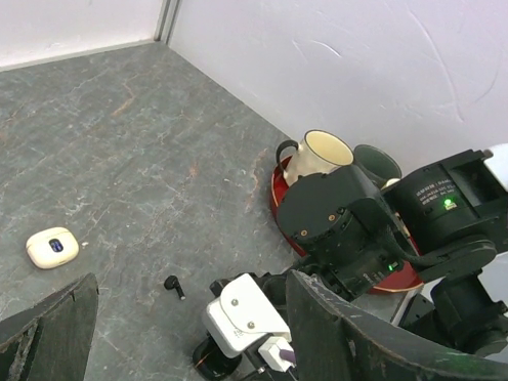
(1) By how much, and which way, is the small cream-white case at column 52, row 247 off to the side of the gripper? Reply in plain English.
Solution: 0.157 metres left or so.
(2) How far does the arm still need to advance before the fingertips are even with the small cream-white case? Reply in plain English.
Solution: 0.189 metres.
